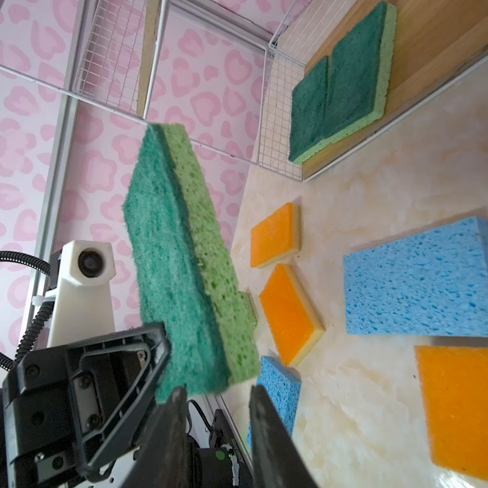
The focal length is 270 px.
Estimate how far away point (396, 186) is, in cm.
26.3
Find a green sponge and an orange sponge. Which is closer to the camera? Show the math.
Green sponge: pixel (190, 295), depth ~ 11.9 cm
Orange sponge: pixel (295, 326), depth ~ 33.9 cm
Depths: 11.9 < 33.9
Answer: green sponge
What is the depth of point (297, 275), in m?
0.383
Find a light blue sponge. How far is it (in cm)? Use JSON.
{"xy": [423, 283], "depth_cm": 21.2}
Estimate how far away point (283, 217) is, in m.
0.409
